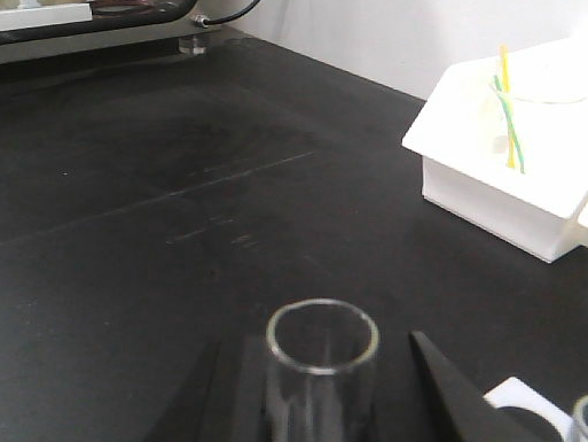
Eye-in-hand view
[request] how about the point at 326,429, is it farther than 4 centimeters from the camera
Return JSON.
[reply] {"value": true}
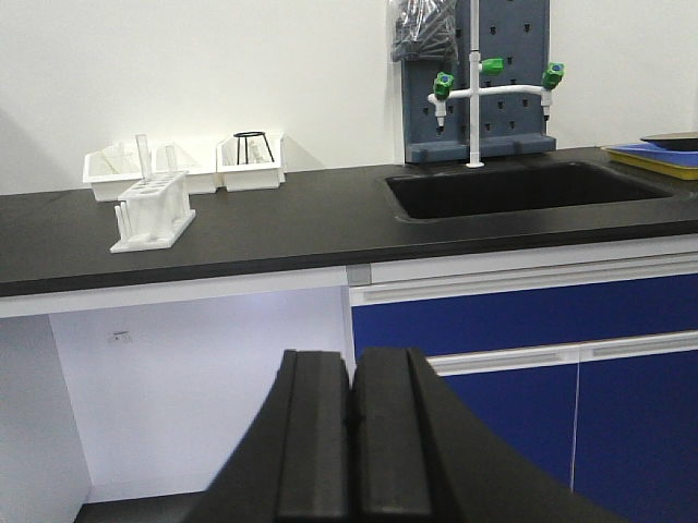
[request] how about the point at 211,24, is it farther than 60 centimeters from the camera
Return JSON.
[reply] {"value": true}
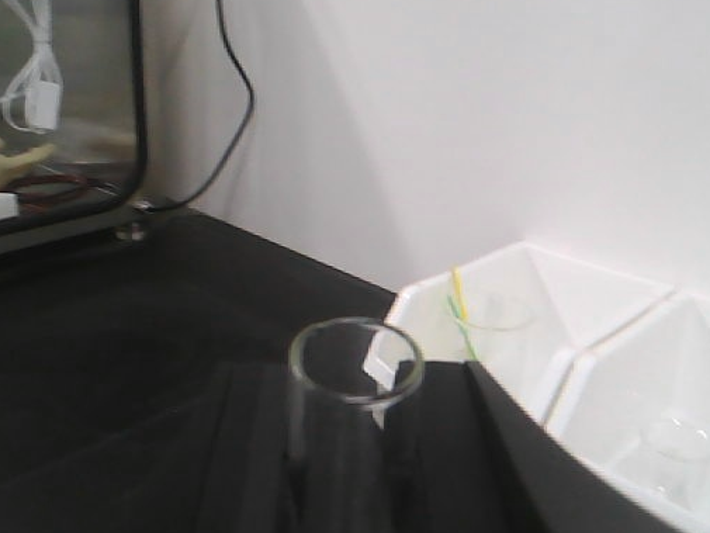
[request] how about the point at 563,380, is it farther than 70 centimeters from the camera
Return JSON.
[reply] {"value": false}
